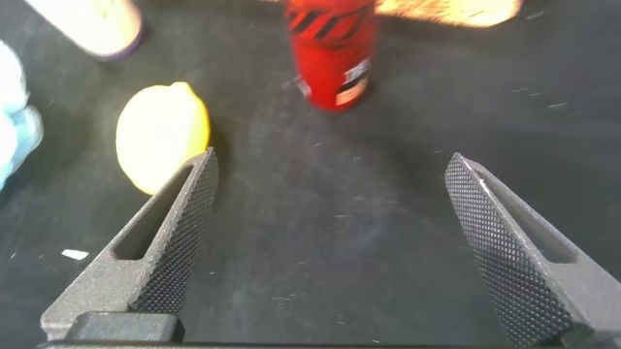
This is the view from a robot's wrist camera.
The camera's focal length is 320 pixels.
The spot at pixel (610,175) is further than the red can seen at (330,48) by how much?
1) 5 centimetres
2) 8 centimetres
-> 1
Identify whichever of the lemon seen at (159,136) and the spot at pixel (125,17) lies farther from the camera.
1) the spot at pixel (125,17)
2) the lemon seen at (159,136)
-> 1
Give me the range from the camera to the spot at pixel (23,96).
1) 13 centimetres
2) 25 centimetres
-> 2
